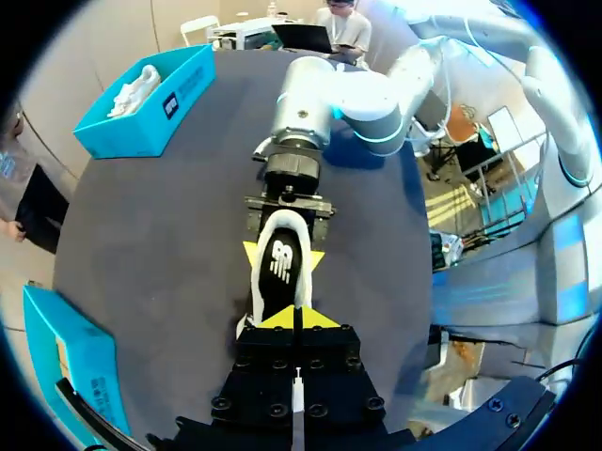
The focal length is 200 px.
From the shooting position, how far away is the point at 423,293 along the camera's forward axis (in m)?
0.346

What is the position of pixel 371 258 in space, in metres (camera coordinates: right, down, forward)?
(0.134, 0.054, 0.352)

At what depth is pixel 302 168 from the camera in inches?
8.56

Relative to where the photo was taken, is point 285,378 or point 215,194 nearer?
point 285,378

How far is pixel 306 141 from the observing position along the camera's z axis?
10.58 inches

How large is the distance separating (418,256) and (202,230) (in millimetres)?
430

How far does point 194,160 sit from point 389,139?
15.31 inches

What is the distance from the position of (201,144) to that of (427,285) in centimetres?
58.4

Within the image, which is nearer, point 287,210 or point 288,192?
point 287,210

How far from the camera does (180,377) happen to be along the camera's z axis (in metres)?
0.227

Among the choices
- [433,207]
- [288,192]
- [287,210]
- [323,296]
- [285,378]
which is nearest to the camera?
[285,378]

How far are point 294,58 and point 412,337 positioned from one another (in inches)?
38.30

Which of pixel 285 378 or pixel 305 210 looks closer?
pixel 285 378

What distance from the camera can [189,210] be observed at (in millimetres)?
327

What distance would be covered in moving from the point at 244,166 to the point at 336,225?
0.214 meters

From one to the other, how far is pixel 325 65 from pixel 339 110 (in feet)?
0.354

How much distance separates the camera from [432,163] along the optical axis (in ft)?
5.282

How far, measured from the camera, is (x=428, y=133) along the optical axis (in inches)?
41.75

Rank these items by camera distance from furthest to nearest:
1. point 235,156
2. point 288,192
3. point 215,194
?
point 235,156, point 215,194, point 288,192

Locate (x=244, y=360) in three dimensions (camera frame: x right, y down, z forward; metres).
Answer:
(-0.023, 0.055, 0.069)

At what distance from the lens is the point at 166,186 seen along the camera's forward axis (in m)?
0.334

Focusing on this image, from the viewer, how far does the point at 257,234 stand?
0.283 metres

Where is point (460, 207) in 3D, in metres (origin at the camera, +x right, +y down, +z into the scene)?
(1.610, -0.229, 1.502)
